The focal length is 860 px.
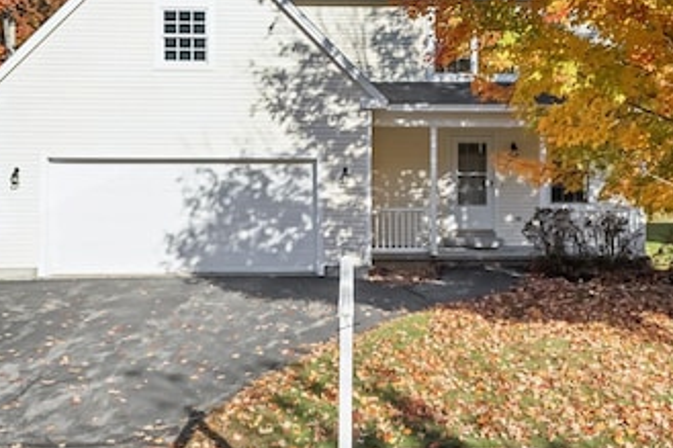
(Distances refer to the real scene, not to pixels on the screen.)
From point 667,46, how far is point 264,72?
30.0ft

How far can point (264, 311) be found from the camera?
44.7ft

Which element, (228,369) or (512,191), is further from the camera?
(512,191)

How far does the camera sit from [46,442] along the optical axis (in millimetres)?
8192

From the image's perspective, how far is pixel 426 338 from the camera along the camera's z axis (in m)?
11.7

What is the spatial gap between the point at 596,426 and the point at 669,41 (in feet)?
13.0

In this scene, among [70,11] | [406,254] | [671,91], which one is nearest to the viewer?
[671,91]

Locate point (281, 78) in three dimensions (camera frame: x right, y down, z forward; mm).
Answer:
(-1080, -2841, 16506)

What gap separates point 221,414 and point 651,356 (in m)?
5.64

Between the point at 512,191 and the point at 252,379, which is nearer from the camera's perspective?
the point at 252,379

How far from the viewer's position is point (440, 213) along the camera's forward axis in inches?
782

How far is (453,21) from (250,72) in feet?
20.2

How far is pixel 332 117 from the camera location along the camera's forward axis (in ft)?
54.7

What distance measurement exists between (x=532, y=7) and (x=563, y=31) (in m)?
0.49

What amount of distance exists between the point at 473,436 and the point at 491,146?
12.6 m

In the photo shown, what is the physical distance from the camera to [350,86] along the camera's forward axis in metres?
16.6

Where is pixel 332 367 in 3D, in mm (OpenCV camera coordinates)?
(-51, 1679, 10278)

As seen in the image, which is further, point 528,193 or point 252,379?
point 528,193

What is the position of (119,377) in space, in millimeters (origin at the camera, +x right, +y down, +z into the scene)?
(-2566, 1800, 10252)

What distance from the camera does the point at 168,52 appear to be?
1632 cm

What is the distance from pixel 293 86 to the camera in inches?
651

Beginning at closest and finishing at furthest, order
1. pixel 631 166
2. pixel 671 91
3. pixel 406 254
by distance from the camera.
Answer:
pixel 671 91 < pixel 631 166 < pixel 406 254

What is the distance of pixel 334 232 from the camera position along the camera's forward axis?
16828 millimetres
